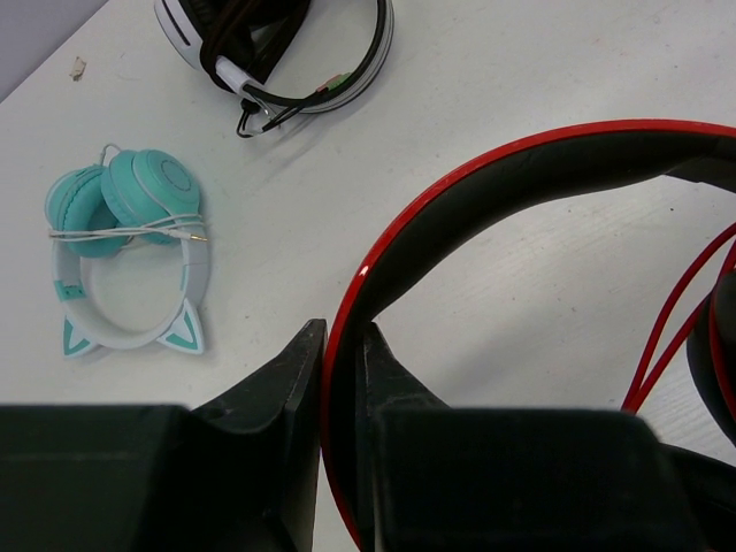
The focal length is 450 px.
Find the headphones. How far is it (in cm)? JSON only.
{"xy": [144, 196], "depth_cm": 37.9}
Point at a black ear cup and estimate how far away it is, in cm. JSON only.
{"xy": [727, 307], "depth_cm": 13.7}
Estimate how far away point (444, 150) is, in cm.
36.6
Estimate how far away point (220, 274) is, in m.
0.43
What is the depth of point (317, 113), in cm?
40.9
